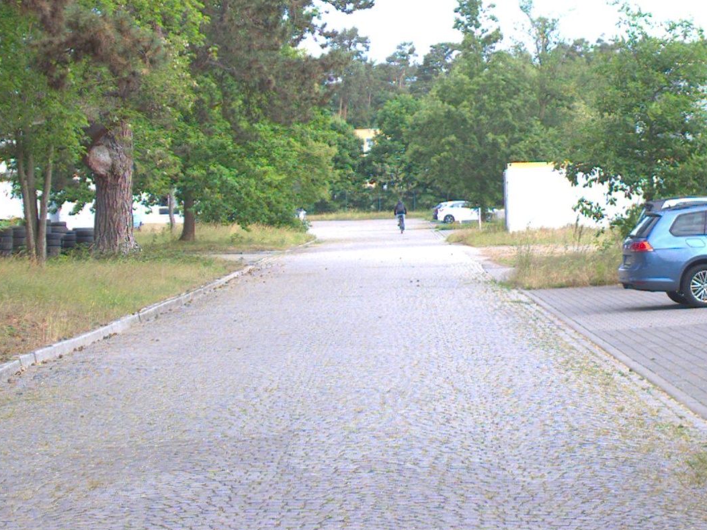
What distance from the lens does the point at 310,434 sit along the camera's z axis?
15.4 m

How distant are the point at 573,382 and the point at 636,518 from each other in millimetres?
8869

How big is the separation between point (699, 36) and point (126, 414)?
27.9m

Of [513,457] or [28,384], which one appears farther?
[28,384]

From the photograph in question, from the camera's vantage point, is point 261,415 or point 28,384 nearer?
point 261,415

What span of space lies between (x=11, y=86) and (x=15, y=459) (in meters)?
27.2

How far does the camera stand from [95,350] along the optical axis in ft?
88.5

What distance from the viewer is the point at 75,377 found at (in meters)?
22.1

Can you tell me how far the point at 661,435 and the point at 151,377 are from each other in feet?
24.3

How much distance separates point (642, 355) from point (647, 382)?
13.1 feet

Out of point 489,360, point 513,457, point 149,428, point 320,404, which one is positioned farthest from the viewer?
point 489,360

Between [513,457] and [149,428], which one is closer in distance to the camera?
[513,457]

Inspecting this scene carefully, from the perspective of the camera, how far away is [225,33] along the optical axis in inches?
1843

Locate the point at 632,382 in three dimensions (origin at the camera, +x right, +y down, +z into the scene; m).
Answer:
(2.47, 1.03, 20.36)

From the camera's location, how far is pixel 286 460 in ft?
45.5

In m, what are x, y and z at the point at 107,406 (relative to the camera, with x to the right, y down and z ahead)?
(-1.97, 1.12, 18.45)

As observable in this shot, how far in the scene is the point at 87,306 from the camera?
31.2 m

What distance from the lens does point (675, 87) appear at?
44.6 m

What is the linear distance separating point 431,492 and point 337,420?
4.30 metres

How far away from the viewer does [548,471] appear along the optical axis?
1326 cm

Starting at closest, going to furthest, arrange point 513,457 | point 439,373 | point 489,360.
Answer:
point 513,457 → point 439,373 → point 489,360

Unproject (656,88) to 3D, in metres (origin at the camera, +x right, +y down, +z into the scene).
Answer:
(5.72, -3.31, 43.30)

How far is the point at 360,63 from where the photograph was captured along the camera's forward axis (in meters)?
61.1
